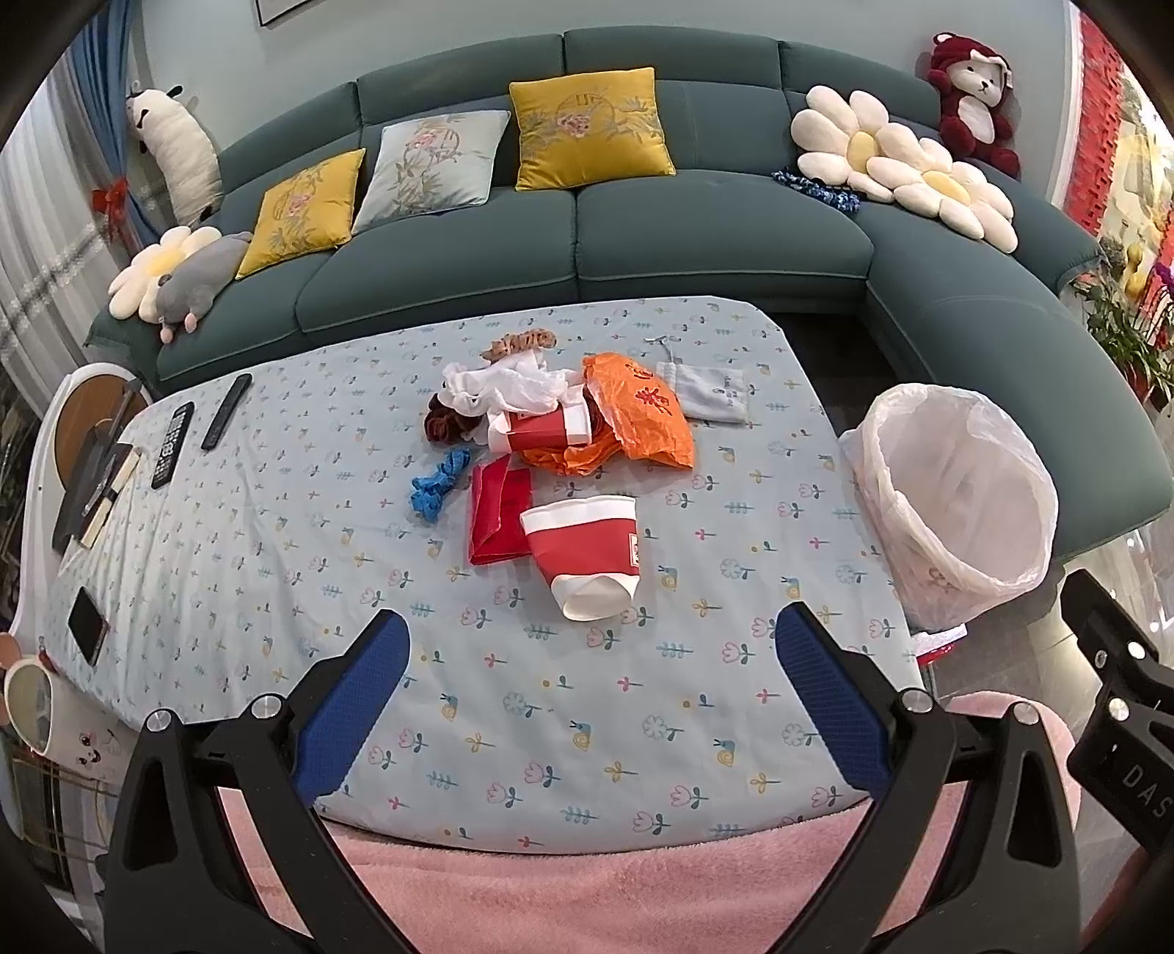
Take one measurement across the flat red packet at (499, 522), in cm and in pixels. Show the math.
Physical size ≈ 8.9 cm
Edges: (499, 561), (501, 457)
Apparent size = √((501 − 499)² + (561 − 457)²) = 104 px
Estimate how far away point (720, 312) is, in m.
0.54
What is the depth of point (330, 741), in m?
0.07
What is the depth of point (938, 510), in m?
0.46
